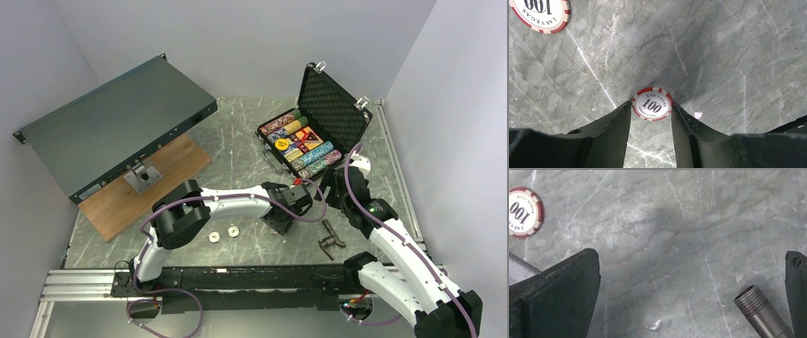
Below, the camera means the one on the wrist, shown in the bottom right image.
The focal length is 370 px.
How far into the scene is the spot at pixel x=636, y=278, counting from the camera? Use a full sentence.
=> The spot at pixel x=636, y=278 is at a depth of 28.6 centimeters.
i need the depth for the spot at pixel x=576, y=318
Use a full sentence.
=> The camera sees the spot at pixel x=576, y=318 at a depth of 13.0 centimeters.
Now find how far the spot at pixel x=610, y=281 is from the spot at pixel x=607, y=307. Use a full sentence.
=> Measured point to point, the spot at pixel x=607, y=307 and the spot at pixel x=610, y=281 are 2.1 centimeters apart.
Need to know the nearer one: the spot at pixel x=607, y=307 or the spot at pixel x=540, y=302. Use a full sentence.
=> Between the spot at pixel x=540, y=302 and the spot at pixel x=607, y=307, the nearer to the camera turns out to be the spot at pixel x=540, y=302.
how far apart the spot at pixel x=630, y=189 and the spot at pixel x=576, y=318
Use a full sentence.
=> The real-world distance between the spot at pixel x=630, y=189 and the spot at pixel x=576, y=318 is approximately 16.2 centimeters.
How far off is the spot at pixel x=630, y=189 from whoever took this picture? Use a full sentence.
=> In this image, the depth of the spot at pixel x=630, y=189 is roughly 27.7 centimeters.
